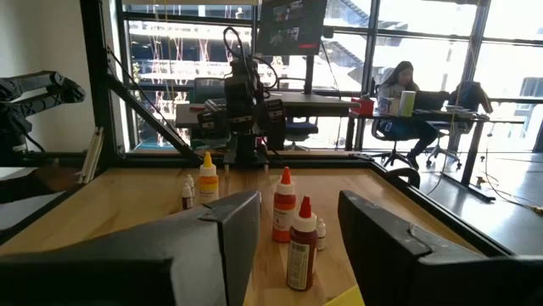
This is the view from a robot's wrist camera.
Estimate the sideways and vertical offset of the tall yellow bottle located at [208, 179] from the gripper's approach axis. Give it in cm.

Shift 13.0 cm to the left and 15.5 cm down.

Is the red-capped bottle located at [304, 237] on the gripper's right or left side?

That's right.

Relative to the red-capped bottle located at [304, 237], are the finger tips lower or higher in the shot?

The finger tips are higher in the shot.

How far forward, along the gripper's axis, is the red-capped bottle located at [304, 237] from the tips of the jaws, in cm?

16.9 cm in the pointing direction.

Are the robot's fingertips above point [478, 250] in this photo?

Yes.

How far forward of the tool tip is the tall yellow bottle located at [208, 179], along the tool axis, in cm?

Approximately 33.7 cm.

